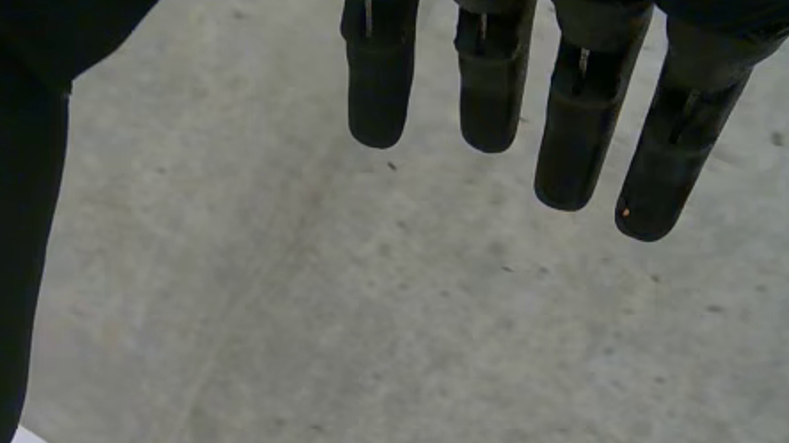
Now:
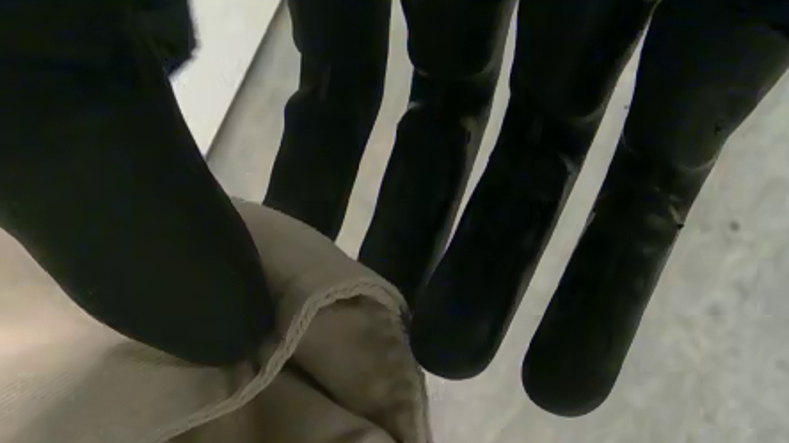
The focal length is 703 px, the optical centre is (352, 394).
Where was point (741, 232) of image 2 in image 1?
[399, 171]
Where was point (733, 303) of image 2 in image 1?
[398, 240]
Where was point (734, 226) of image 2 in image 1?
[392, 166]
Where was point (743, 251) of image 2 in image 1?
[402, 190]
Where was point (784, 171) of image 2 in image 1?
[428, 113]
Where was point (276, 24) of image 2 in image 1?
out of view
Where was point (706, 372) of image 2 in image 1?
[383, 308]
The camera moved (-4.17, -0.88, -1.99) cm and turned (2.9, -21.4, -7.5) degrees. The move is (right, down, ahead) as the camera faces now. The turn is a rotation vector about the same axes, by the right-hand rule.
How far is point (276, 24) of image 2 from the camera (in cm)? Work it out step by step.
Same point in image 1: out of view, so can't triangulate
Depth ≈ 94.1 cm
